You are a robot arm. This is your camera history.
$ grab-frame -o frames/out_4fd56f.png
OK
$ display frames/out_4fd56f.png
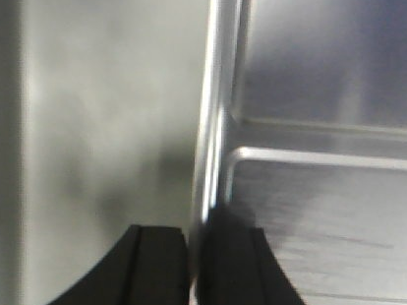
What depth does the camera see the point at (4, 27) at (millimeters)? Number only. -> 131
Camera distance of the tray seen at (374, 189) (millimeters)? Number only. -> 129
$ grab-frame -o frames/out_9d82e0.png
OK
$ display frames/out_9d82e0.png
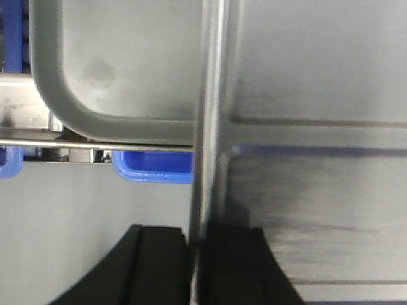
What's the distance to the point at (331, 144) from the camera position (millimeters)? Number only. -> 124
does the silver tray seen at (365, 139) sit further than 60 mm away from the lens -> yes
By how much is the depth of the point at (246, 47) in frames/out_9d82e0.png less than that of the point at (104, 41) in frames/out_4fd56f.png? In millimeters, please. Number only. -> 24
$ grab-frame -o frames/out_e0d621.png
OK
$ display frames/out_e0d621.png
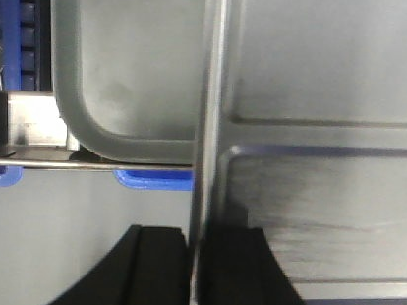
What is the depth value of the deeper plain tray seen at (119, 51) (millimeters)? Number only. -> 262
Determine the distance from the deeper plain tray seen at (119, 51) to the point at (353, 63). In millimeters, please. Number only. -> 167
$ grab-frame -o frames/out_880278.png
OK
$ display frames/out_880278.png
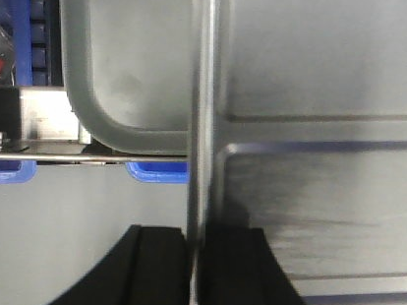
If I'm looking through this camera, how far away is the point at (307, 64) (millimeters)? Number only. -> 127
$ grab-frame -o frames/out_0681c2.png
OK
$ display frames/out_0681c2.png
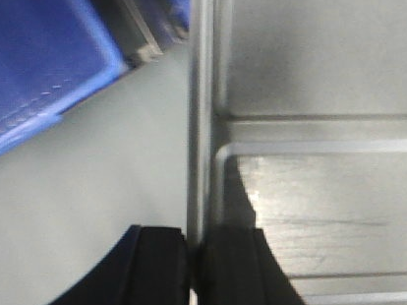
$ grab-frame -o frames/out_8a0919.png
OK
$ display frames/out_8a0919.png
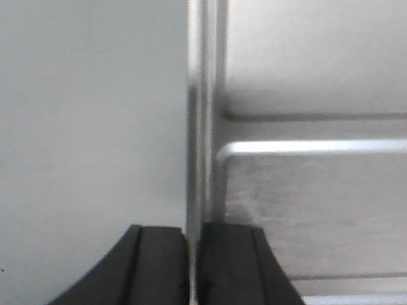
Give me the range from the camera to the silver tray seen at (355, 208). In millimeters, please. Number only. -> 128
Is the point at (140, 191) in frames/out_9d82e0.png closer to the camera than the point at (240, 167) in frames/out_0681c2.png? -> no
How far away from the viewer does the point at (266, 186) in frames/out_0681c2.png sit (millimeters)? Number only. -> 128
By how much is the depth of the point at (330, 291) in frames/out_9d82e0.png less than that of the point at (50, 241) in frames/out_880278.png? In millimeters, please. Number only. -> 922
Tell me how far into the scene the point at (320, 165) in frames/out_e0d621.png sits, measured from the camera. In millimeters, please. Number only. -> 128
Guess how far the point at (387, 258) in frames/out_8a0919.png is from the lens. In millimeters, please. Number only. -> 135
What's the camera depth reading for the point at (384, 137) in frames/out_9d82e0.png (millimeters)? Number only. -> 125
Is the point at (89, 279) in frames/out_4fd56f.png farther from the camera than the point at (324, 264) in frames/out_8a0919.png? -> no
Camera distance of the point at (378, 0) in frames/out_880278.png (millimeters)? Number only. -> 127
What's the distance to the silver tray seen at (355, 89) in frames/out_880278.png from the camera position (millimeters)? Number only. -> 131
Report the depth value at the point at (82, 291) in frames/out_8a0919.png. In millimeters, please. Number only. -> 84
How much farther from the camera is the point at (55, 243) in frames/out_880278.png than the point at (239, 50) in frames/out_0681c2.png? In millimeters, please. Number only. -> 948
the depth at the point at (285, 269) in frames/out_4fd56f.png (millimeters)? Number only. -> 133
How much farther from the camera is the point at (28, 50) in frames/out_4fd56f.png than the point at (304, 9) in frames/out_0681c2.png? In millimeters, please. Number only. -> 21
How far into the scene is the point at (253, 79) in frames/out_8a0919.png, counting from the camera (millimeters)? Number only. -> 116
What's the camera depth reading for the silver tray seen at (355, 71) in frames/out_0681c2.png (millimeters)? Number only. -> 123
